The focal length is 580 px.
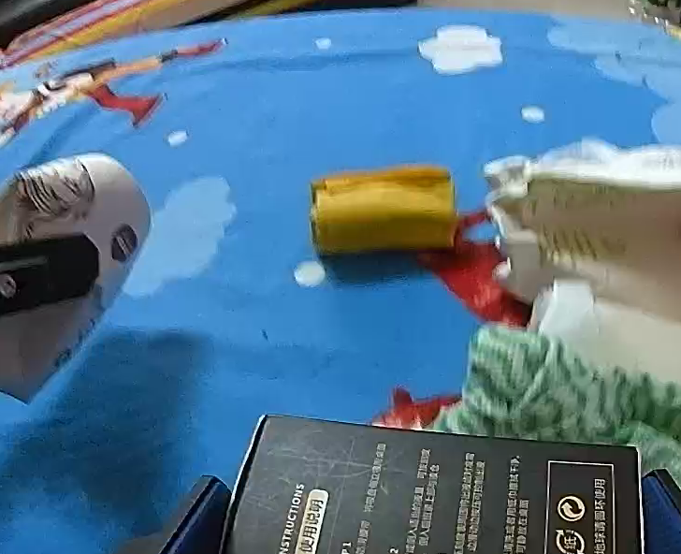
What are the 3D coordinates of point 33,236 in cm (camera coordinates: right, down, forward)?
(-8.8, -1.3, 14.8)

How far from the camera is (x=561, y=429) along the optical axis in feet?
0.397

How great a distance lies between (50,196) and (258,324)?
0.300ft

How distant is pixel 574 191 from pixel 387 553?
0.127m

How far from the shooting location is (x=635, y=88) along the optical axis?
312mm

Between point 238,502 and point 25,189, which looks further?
point 25,189

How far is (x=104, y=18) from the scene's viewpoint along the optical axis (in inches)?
64.93

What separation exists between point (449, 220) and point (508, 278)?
0.035m

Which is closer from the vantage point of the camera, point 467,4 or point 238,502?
point 238,502

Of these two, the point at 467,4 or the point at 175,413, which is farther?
the point at 467,4

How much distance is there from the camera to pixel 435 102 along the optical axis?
32.2 centimetres

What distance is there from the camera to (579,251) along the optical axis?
0.579 ft

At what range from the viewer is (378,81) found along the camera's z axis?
0.351 m

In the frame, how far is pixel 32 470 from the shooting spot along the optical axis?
0.180 meters

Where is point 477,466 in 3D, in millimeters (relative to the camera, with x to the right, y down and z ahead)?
(27, 38, 108)

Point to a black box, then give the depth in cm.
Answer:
[441,529], 10.0 cm

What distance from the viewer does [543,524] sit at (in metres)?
0.096
